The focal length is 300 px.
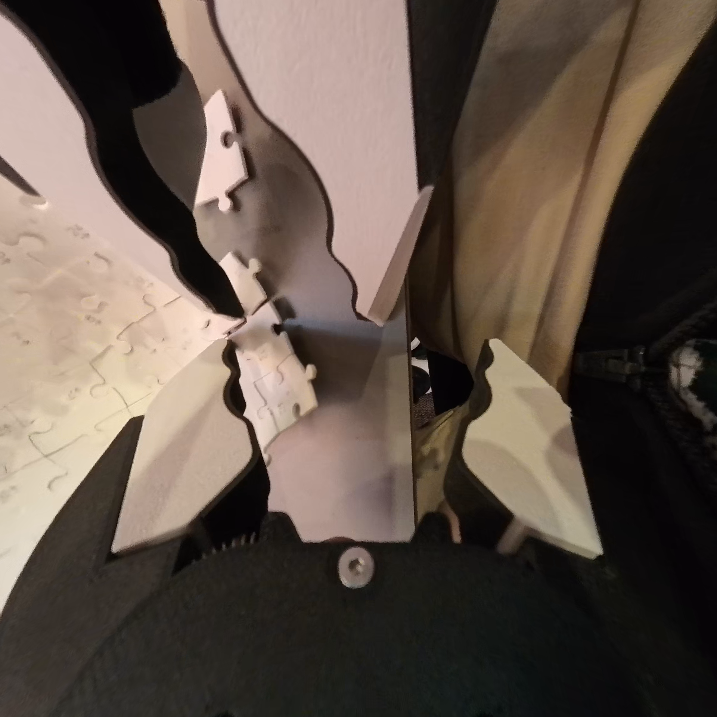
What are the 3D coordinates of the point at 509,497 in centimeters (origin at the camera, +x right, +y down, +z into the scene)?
(3.2, 2.9, 6.3)

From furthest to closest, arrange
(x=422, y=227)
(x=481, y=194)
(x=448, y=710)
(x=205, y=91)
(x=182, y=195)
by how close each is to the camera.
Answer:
1. (x=422, y=227)
2. (x=481, y=194)
3. (x=205, y=91)
4. (x=182, y=195)
5. (x=448, y=710)

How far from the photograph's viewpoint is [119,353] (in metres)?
0.13

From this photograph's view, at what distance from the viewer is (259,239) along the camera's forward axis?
0.12 metres

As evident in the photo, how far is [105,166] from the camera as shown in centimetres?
6.2

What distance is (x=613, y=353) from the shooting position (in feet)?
0.29

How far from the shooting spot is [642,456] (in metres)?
0.08

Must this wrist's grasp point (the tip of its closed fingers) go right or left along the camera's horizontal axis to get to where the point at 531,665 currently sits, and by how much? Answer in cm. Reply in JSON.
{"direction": "right", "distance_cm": 2.2}

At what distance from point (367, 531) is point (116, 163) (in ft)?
0.56

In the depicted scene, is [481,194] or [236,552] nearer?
[236,552]

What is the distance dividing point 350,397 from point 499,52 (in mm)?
156

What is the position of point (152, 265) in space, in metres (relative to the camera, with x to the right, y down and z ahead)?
(-0.058, -0.026, 0.085)

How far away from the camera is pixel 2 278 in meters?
0.10

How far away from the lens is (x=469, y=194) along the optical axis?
0.460 ft

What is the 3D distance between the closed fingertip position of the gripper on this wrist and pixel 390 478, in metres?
0.07

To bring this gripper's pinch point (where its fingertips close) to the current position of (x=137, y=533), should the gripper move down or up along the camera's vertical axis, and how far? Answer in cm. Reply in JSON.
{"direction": "down", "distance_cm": 4.4}

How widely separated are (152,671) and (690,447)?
0.338ft

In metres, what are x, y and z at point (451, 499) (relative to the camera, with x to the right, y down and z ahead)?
(0.023, 0.035, 0.076)

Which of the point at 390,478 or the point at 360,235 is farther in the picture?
the point at 390,478

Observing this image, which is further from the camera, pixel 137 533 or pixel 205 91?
pixel 205 91

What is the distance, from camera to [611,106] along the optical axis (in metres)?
0.11

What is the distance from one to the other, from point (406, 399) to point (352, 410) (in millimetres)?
26

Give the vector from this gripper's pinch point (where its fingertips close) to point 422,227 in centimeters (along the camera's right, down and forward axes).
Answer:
(3.3, -5.9, 1.6)

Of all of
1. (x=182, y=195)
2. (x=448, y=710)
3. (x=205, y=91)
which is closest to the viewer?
(x=448, y=710)

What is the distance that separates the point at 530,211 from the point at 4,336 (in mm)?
209

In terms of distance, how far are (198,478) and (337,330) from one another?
3.09 inches

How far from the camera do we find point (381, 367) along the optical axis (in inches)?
5.15
